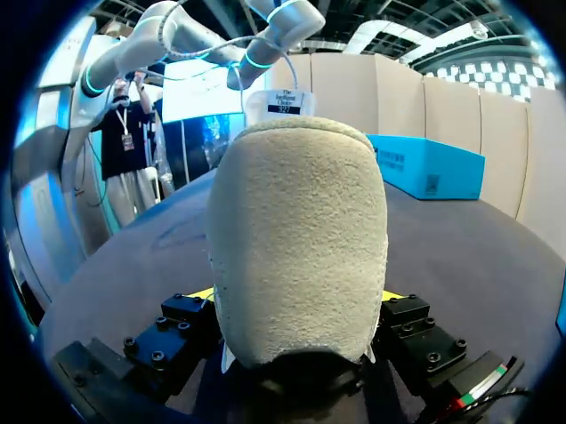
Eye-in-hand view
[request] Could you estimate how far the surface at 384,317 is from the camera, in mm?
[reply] Close to 69 millimetres.
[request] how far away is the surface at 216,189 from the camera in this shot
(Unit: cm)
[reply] Looks like 6.2 centimetres.
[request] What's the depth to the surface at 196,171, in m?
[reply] Close to 1.988 metres.
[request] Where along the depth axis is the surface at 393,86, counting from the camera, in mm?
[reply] Approximately 1356 millimetres.
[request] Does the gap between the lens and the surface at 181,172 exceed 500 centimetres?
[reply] Nope.
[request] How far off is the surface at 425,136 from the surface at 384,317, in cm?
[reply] About 247.8 centimetres, straight-line.
